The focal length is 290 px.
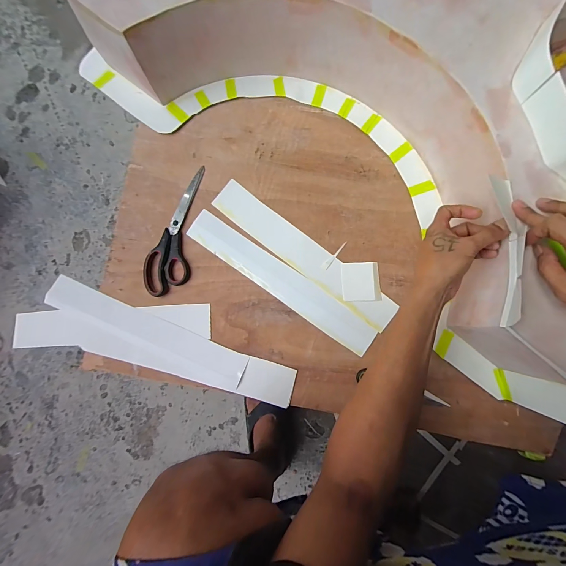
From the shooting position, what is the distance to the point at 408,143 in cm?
49.9

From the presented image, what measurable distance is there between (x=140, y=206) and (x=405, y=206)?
0.463 metres

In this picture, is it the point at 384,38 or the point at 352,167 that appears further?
the point at 352,167

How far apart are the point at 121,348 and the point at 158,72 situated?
0.458 metres

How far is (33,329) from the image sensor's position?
1.649ft

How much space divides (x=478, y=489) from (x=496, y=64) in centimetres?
83.3

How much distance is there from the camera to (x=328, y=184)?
50.2 cm

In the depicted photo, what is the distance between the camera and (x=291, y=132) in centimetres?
51.1

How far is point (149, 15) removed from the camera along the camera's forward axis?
0.385 m

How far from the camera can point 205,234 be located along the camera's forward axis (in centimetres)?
49.8

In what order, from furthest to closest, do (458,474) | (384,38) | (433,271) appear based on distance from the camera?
1. (458,474)
2. (384,38)
3. (433,271)

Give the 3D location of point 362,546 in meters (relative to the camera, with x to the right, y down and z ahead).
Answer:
(0.077, 0.252, 0.274)

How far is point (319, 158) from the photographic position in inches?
19.95

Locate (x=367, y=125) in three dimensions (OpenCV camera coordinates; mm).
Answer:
(149, -278, 504)

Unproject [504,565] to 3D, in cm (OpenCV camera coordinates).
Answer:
(26.1, 33.2, 33.6)

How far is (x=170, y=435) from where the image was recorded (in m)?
0.701

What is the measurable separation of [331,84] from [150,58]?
295mm

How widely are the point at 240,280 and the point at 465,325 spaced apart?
35.0 cm

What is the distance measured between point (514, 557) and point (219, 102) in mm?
790

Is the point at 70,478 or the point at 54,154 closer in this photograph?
the point at 70,478

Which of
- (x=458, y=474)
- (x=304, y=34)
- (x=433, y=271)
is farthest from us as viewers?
(x=458, y=474)

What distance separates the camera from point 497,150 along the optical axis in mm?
362

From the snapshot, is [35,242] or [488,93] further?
[35,242]
